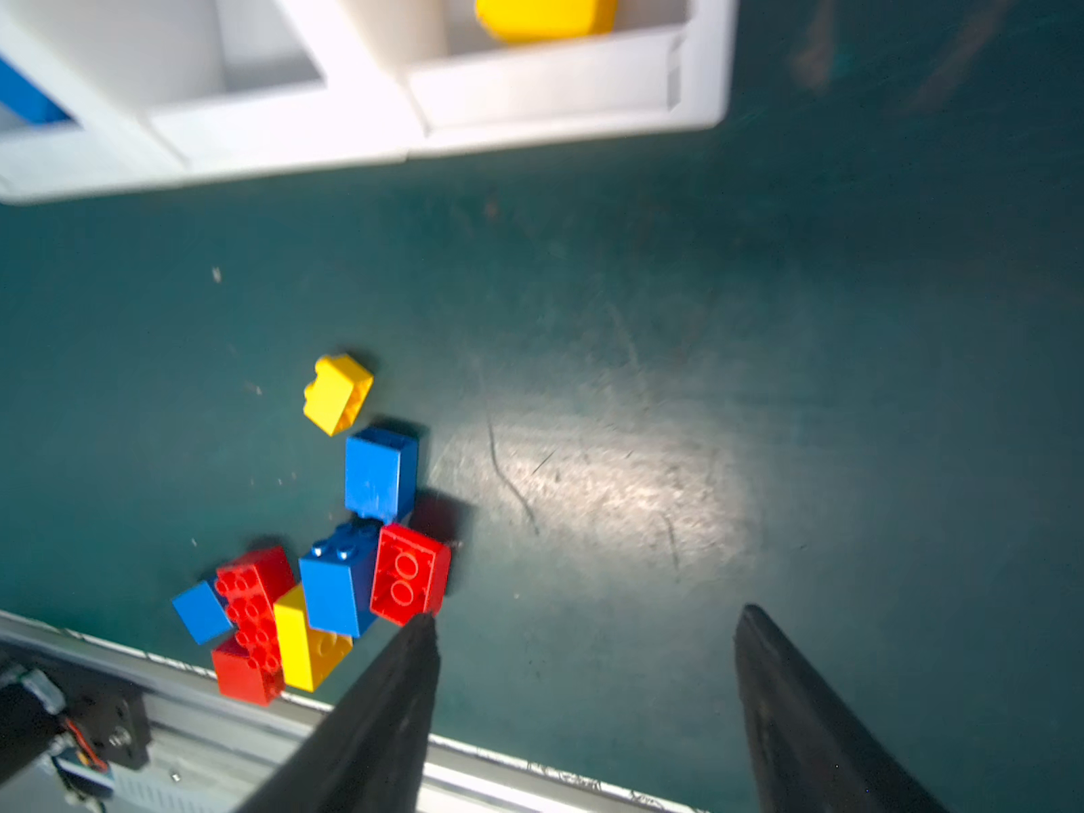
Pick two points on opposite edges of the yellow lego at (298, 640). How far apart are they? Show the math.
True size: about 4.6 cm
Edge pixels: (274, 614), (329, 673)
Size in the image = sqrt((329 - 274)^2 + (673 - 614)^2) = 81 px
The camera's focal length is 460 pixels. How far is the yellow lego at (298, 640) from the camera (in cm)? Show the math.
Depth = focal length * true size / size in the image = 460 * 4.6 / 81 = 26.1 cm
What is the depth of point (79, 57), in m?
0.17
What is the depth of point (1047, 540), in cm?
17.4
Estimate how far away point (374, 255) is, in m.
0.22
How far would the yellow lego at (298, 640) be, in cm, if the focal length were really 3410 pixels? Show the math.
Depth = focal length * true size / size in the image = 3410 * 4.6 / 81 = 193.7 cm
